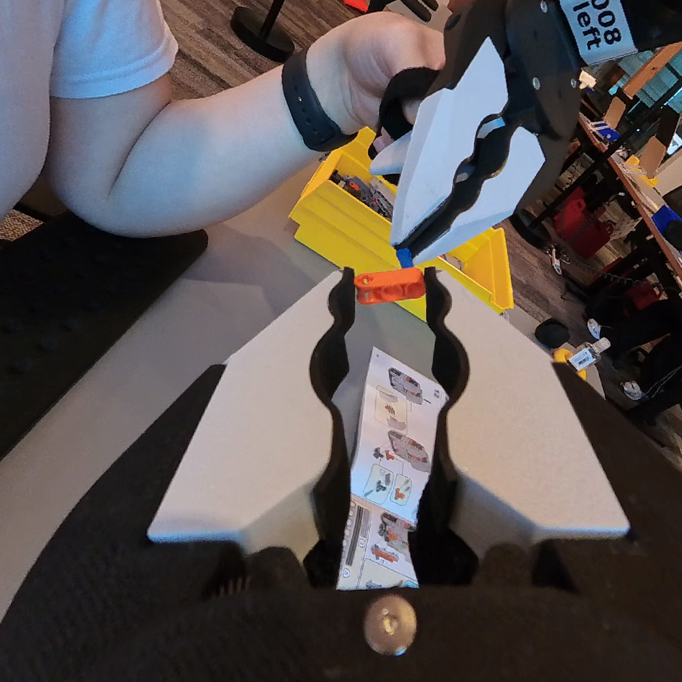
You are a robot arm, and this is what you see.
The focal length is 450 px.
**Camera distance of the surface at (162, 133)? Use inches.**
13.6 in

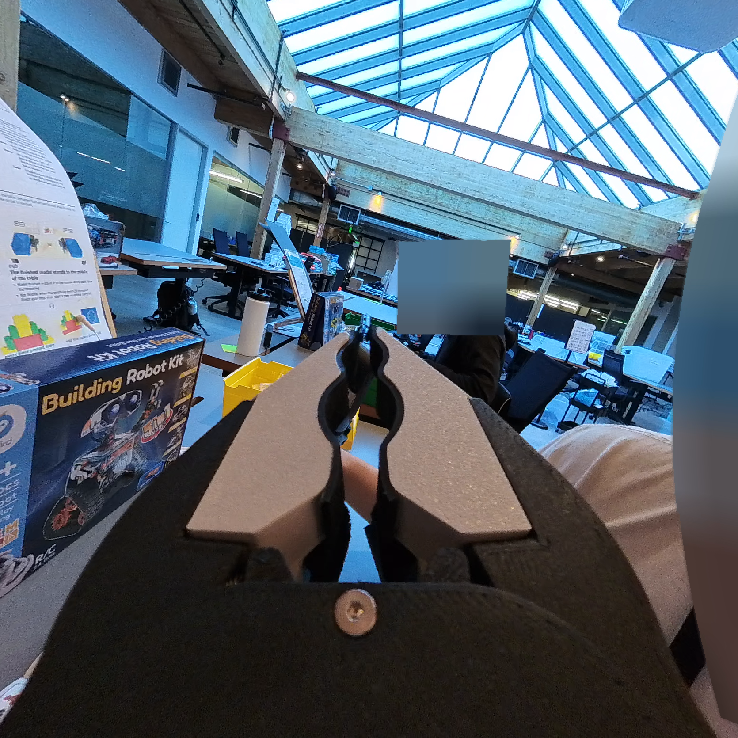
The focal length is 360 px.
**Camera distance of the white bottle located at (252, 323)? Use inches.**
44.6 in

